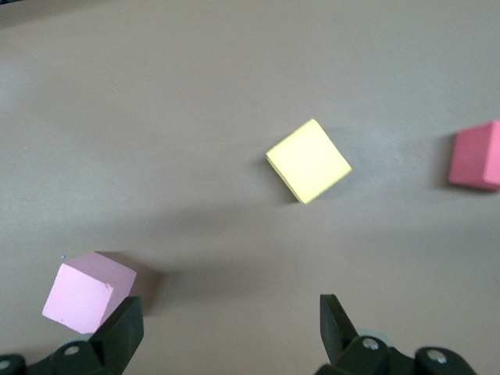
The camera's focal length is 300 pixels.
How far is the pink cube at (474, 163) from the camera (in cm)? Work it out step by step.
Real size ≈ 6.2 cm
Edges: (474, 127), (474, 186)
Size in the image = 186 − 127 = 59 px
Depth = focal length × real size ÷ size in the image = 300 × 6.2 ÷ 59 = 31.5 cm
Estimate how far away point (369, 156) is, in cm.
35.4
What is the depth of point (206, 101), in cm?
36.7
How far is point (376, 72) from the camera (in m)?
0.353
